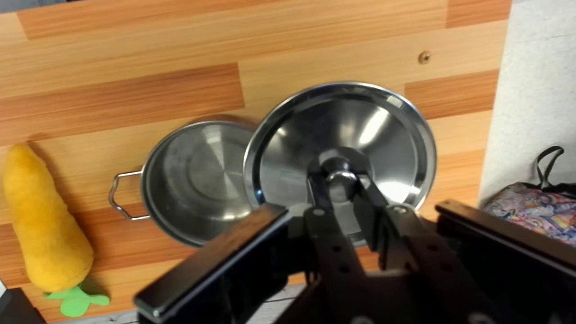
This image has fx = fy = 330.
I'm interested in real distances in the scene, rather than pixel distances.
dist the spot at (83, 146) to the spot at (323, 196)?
17.6 cm.
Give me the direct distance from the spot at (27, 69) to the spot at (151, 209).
11.2 cm.
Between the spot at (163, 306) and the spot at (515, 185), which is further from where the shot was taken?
The spot at (515, 185).
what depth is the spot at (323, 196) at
14.3 cm.
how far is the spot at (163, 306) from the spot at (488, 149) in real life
97.9 cm.
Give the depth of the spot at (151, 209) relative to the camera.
21.3 cm.
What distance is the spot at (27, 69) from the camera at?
20.0 cm.
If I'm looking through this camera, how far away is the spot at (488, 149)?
87.7 cm.
